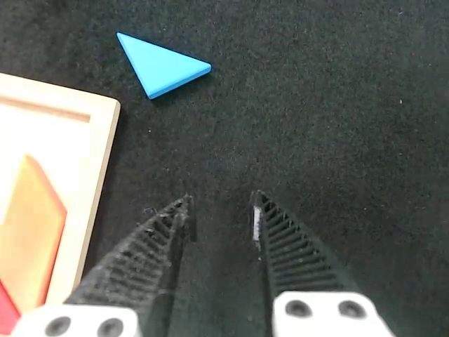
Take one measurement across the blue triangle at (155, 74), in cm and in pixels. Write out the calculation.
Actual size ~ 2.5 cm
Edges: (148, 97), (165, 48)
Size in pixels = sqrt((165 - 148)**2 + (97 - 48)**2) = 52 px
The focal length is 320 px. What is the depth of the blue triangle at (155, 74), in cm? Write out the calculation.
Depth = focal length * actual size / size in pixels = 320 * 2.5 / 52 = 15.4 cm
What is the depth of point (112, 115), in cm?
15.2
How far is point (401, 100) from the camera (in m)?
0.173
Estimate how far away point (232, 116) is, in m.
0.163
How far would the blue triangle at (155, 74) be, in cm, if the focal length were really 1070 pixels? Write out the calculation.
Depth = focal length * actual size / size in pixels = 1070 * 2.5 / 52 = 51.4 cm
